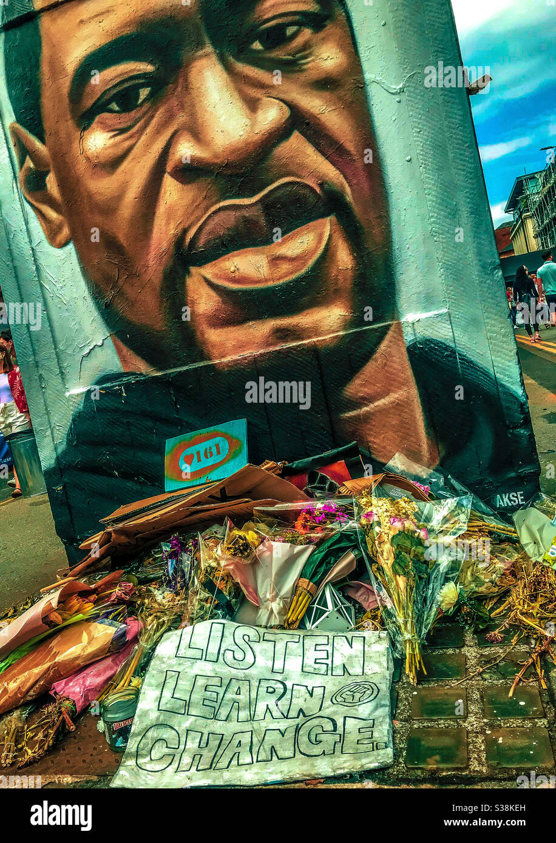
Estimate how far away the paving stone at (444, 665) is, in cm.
325.8
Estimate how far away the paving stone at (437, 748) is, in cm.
271.1
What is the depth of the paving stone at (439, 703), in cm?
300.2
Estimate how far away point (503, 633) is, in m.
3.391
